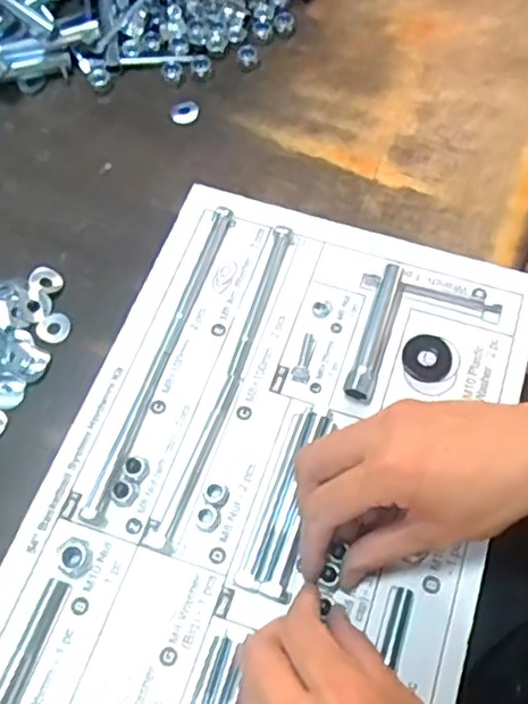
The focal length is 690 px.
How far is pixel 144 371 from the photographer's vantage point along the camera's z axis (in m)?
0.411

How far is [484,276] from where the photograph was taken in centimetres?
43.0

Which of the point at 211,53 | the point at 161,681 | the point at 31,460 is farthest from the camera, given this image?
the point at 211,53

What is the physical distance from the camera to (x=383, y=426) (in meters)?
0.317

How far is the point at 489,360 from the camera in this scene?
407 millimetres

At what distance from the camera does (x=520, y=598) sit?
38.7 centimetres

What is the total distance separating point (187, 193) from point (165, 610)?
0.266 meters

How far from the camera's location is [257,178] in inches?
19.01

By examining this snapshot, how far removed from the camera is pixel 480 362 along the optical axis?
40.7 cm

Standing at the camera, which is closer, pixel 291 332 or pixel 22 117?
pixel 291 332

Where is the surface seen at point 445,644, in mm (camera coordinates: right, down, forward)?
(91, 147, 341)

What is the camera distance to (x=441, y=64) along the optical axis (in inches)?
20.64

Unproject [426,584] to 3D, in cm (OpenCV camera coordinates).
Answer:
(8.4, 12.1, 35.4)

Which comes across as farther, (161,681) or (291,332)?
(291,332)

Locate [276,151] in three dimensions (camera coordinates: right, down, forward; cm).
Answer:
(0.9, -14.2, 49.1)

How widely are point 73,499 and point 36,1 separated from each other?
37.4 cm

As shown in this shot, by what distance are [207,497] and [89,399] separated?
0.311 ft

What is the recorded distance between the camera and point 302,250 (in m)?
0.447

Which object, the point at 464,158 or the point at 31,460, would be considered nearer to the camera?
the point at 31,460

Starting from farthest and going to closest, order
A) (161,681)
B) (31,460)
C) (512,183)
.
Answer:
(512,183) > (31,460) > (161,681)

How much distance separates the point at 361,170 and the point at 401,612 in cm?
29.3

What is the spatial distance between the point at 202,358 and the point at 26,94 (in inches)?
10.16

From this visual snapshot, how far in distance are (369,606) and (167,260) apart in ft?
0.798
